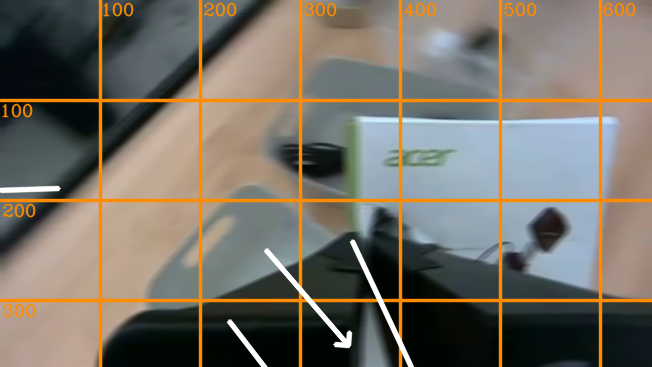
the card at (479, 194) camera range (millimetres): 109
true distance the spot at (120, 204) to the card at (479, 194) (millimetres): 450
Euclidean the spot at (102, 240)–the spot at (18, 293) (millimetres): 109
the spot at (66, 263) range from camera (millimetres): 397
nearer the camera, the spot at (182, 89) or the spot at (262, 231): spot at (262, 231)
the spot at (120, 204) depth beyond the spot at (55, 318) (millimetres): 60
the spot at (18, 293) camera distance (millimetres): 390
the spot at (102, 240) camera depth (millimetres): 403
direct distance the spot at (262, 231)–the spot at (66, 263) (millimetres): 259
